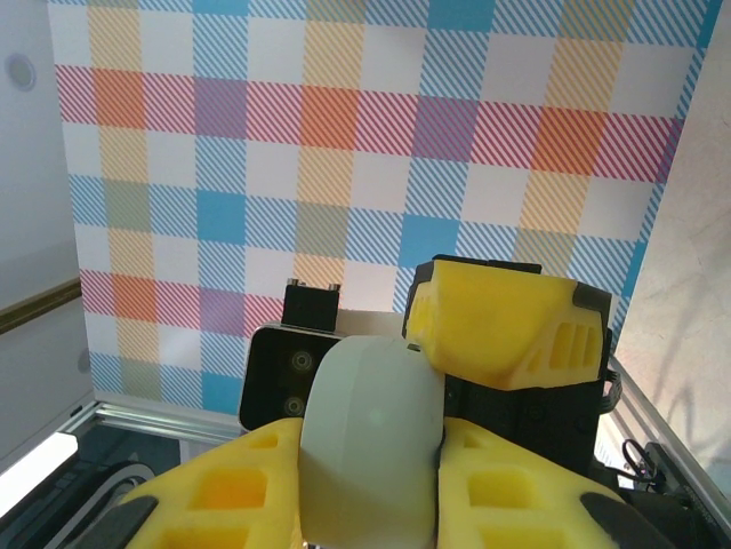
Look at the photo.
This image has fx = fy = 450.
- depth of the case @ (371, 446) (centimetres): 7.9
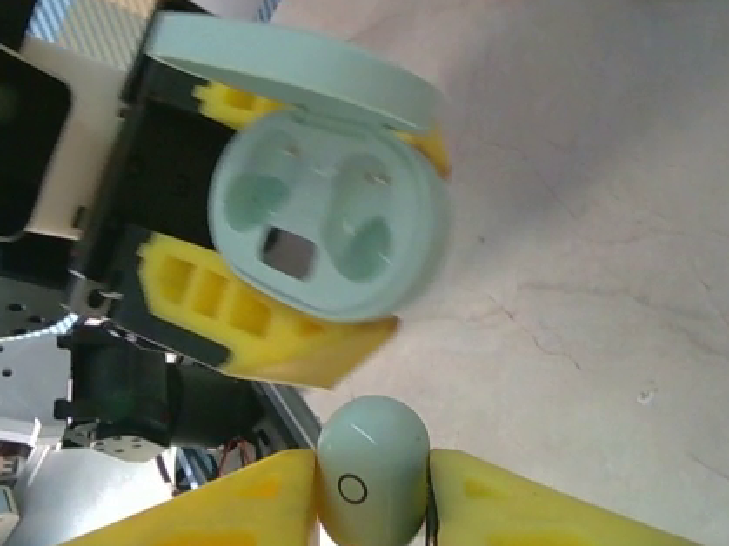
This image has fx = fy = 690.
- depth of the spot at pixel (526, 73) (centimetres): 42.7
